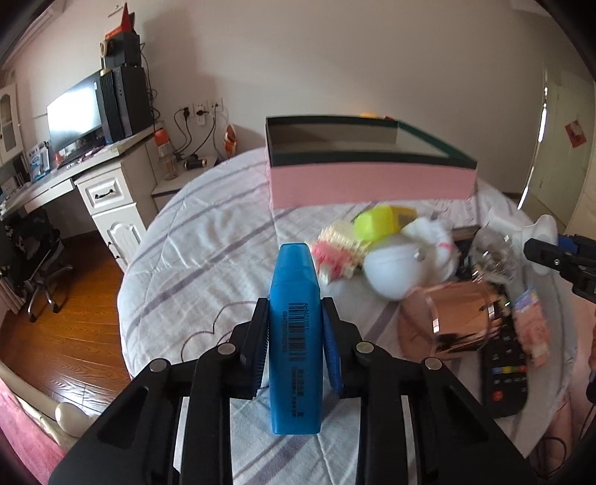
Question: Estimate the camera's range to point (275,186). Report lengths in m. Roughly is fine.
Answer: 0.22

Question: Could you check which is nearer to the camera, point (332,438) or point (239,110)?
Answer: point (332,438)

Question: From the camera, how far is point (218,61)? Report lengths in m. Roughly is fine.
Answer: 0.89

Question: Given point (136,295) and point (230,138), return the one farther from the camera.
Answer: point (230,138)

